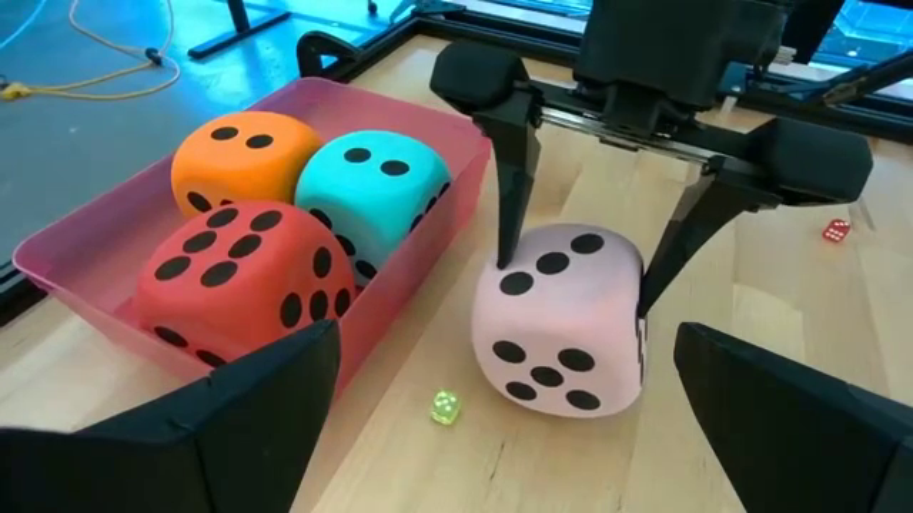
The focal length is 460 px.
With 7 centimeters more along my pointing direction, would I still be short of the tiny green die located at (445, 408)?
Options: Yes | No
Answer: Yes
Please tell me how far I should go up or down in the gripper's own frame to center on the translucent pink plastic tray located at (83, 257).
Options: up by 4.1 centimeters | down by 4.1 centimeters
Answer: down by 4.1 centimeters
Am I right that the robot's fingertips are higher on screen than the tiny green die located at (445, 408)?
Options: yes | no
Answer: yes
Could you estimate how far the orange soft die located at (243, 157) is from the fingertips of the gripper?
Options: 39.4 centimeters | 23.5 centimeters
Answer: 23.5 centimeters
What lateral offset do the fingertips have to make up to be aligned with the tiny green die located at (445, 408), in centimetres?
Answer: Left by 1.9 centimeters
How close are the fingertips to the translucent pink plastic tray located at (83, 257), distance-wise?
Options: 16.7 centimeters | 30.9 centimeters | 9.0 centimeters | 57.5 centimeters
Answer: 30.9 centimeters
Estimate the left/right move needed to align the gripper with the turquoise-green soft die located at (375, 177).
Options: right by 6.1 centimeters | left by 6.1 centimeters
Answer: left by 6.1 centimeters
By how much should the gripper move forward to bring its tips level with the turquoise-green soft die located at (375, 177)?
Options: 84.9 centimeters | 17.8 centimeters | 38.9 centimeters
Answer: 17.8 centimeters
